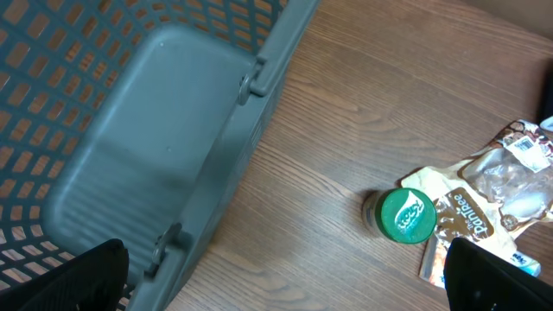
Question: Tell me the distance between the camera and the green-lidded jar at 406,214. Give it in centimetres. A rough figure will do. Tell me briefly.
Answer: The camera is 32 centimetres from the green-lidded jar at 406,214.

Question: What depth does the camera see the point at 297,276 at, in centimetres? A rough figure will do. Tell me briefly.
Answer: The point at 297,276 sits about 40 centimetres away.

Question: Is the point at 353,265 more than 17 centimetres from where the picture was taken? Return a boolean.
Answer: True

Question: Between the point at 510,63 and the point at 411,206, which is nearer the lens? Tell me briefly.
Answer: The point at 411,206 is in front.

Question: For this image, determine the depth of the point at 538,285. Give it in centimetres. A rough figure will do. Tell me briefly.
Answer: Looks like 6 centimetres.

